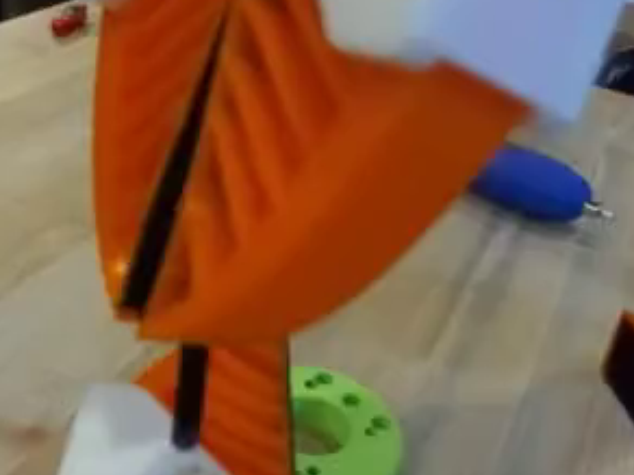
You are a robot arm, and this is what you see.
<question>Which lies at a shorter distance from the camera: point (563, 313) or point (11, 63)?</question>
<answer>point (563, 313)</answer>
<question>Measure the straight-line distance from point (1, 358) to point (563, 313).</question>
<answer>13.6 inches</answer>
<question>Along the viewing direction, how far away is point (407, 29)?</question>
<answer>3.7 inches</answer>
